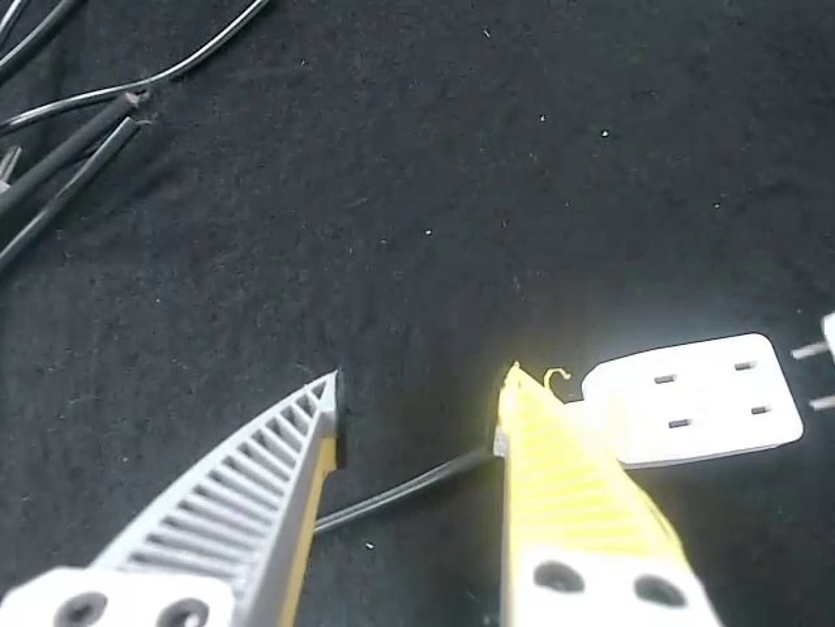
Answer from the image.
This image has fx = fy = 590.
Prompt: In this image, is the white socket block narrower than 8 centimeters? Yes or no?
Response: Yes

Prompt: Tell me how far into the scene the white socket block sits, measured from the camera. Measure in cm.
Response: 15.8

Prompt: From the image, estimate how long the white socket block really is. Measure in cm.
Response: 4.9

